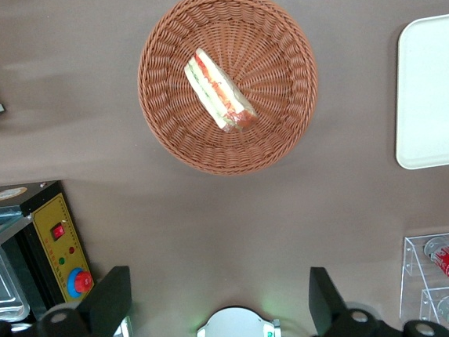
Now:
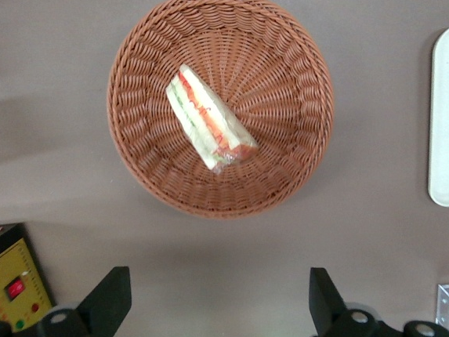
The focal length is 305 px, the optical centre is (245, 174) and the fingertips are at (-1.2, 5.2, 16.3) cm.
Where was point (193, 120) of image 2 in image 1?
[207, 92]
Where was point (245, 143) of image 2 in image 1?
[248, 110]
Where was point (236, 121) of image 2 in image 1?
[240, 95]
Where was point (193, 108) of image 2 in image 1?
[207, 82]
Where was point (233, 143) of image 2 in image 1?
[239, 109]
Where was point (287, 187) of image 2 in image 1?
[280, 149]
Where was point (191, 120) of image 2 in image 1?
[206, 92]
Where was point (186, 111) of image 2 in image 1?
[202, 85]
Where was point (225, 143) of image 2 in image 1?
[233, 109]
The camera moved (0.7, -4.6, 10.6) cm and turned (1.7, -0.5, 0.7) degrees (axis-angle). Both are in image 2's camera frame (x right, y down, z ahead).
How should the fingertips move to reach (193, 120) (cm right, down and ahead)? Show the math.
Match in image 1: (207, 92)
Lens distortion: small
Corrected for the turn = (207, 92) rotated by (-1.7, 0.5, -0.7) degrees = (209, 102)
Shift in y = 102 - 120 = -18 px
Pixels from centre = 102 - 174 = -72 px
Depth = (focal length * move down - pixels from centre * move ahead) / shift = (305 * (-4.6) - (-72) * 10.6) / (-18) = (-1403 - (-763.2)) / (-18) = -639.8 / (-18) = 35.5 cm
Right of the camera = (x - centre x) * depth / focal length = (193 - 245) * 35.5 / 305 = -6.1 cm
Down from the camera = (y - centre y) * depth / focal length = (120 - 174) * 35.5 / 305 = -6.3 cm
Offset = (right, down, depth) - fingertips = (-6.1, -6.3, 35.5) - (-1.2, 5.2, 16.3) = (-4.9, -11.5, 19.2) cm
Is that point where the fingertips would close? no
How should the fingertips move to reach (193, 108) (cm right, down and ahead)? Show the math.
Match in image 1: (207, 82)
Lens distortion: small
Corrected for the turn = (207, 82) rotated by (-1.7, 0.5, -0.7) degrees = (209, 92)
Shift in x = 209 - 193 = 16 px
Pixels from centre = 209 - 245 = -36 px
Depth = (focal length * move right - pixels from centre * move ahead) / shift = (305 * 0.7 - (-36) * 10.6) / 16 = (213.5 - (-381.6)) / 16 = 595.1 / 16 = 37.2 cm
Right of the camera = (x - centre x) * depth / focal length = (193 - 245) * 37.2 / 305 = -6.3 cm
Down from the camera = (y - centre y) * depth / focal length = (108 - 174) * 37.2 / 305 = -8.0 cm
Offset = (right, down, depth) - fingertips = (-6.3, -8.0, 37.2) - (-1.2, 5.2, 16.3) = (-5.1, -13.2, 20.9) cm
Is that point where the fingertips would close? no
